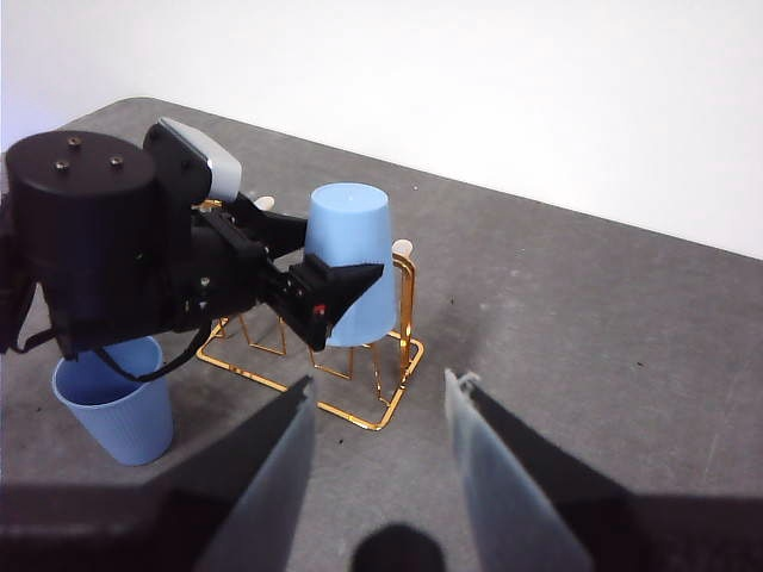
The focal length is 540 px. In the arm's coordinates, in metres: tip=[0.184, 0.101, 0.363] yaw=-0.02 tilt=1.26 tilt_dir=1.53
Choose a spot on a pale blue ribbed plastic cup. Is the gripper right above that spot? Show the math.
Pale blue ribbed plastic cup: at (125, 414)
Spot straight below the gripper: below the picture
Error right in the picture ≈ -0.191 m
Error up in the picture ≈ 0.182 m
Picture right, in the arm's axes = (cos(yaw), sin(yaw)) = (cos(-0.02), sin(-0.02)) = (1.000, -0.020)
Picture up, in the arm's axes = (-sin(yaw), cos(yaw)) = (0.020, 1.000)
Move = error right * picture right + error up * picture up = -0.191 * (1.000, -0.020) + 0.182 * (0.020, 1.000) = (-0.187, 0.186) m
Target = tip + move = (0.184, 0.101) + (-0.187, 0.186) = (-0.003, 0.287) m
Length of the move = sqrt((-0.187)^2 + 0.186^2) = 0.264 m
Lined up (within 0.02 m)? 0.264 >= 0.02, so no
